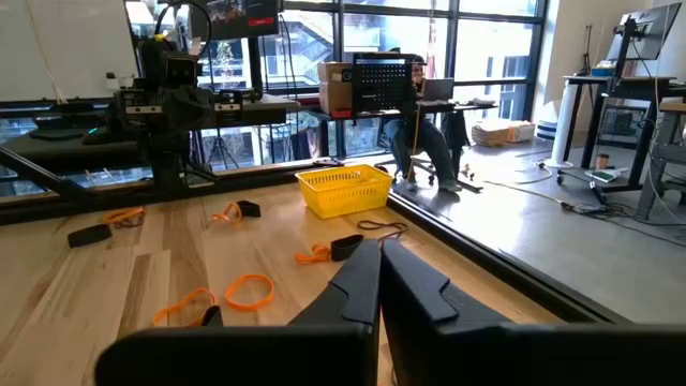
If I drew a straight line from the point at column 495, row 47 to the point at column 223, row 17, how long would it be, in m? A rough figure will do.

4.00

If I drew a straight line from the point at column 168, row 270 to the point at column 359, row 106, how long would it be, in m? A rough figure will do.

2.13

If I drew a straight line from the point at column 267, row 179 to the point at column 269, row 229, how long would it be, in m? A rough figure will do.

0.23

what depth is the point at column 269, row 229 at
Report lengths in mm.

554

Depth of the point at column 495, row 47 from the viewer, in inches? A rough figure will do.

174

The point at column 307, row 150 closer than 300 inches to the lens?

yes

